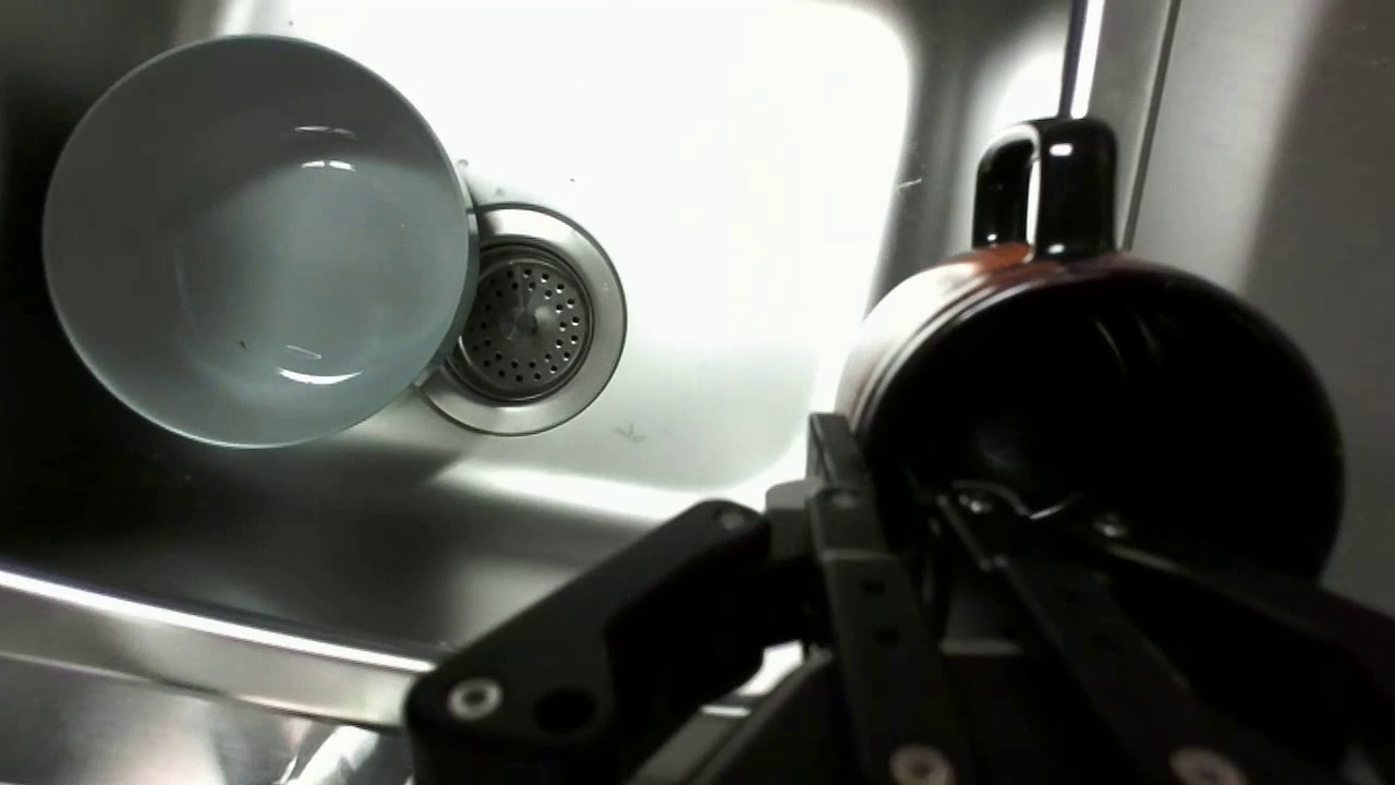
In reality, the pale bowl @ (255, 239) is 0.18 m wide.
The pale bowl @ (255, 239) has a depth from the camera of 0.40 m.
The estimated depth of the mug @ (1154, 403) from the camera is 0.18 m.
